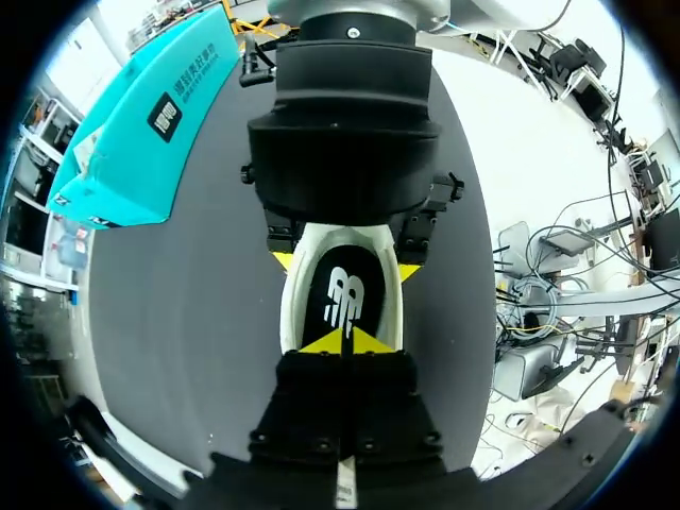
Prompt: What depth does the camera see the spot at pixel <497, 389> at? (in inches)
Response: Roughly 27.1in.

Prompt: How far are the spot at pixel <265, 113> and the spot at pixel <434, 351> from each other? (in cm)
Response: Roughly 37.2cm.

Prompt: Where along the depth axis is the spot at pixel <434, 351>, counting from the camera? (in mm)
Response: Roughly 201mm.

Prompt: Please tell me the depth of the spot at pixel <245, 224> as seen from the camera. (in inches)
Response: Roughly 9.0in.

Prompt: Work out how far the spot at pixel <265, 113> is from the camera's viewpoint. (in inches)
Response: Roughly 10.4in.

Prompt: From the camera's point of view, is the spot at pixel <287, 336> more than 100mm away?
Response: Yes.

